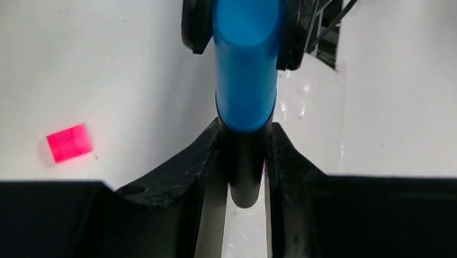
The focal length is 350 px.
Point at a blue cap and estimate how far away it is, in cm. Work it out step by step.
Position in the image: (249, 10)
Edges: (215, 46), (277, 52)
Size in pixels = √((277 - 215)² + (52 - 46)²) = 62 px
Physical size ≈ 1.5 cm
Depth = focal length · physical size / size in pixels = 350 · 1.5 / 62 = 8.5 cm
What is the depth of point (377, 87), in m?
0.531
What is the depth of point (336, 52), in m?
0.517
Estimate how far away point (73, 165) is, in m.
0.312
